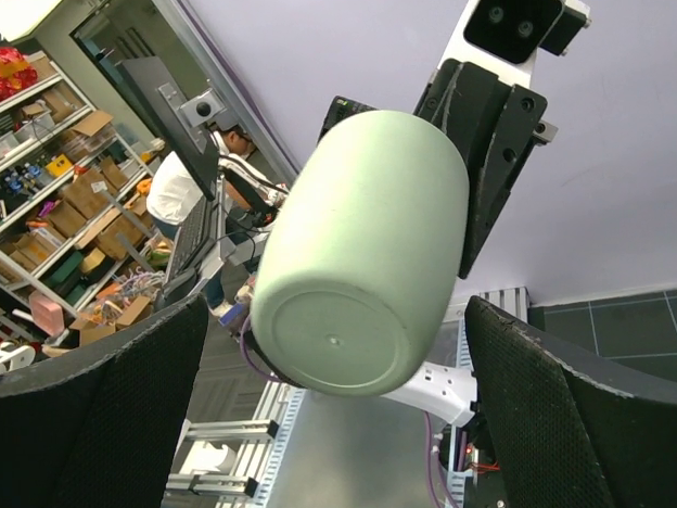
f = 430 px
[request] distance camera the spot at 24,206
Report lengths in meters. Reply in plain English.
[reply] Measured from the camera, the spot at 24,206 is 3.267 m away.
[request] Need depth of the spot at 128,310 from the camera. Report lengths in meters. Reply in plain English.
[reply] The camera sees the spot at 128,310 at a depth of 2.992 m.
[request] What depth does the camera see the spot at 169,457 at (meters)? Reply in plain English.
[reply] The distance between the lens and the spot at 169,457 is 0.119 m.
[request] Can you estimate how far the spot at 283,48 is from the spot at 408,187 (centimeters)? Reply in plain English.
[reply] Measured point to point, the spot at 408,187 and the spot at 283,48 are 58.3 cm apart.
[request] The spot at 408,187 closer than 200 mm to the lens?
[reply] Yes.
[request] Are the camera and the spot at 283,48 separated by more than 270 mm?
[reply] Yes.
